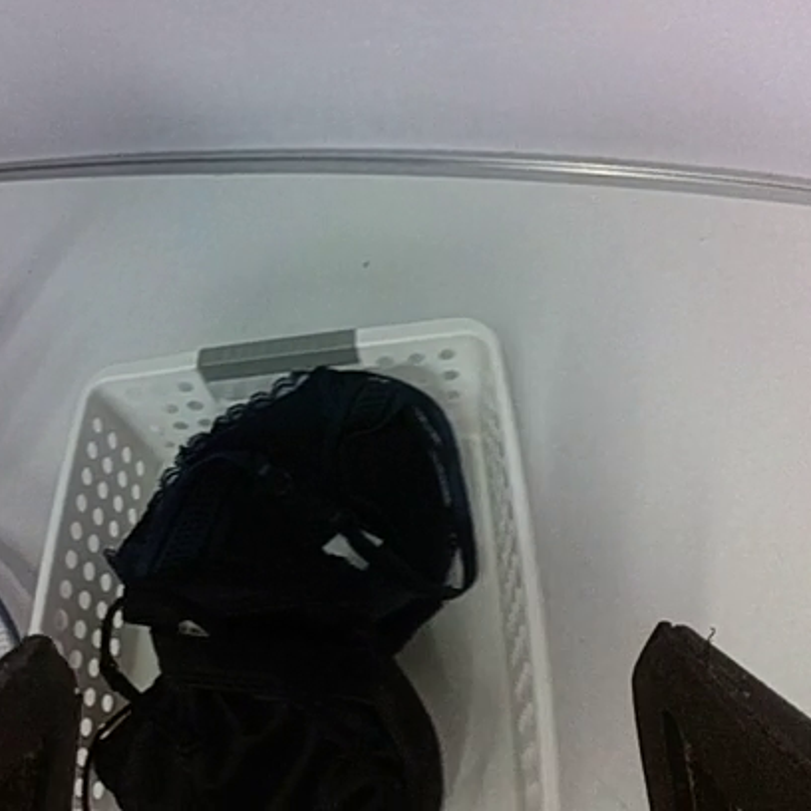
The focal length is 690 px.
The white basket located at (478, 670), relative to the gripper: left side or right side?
right
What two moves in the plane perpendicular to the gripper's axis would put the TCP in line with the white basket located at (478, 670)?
5.6 cm right and 17.7 cm down
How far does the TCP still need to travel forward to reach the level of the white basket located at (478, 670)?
approximately 12.8 cm
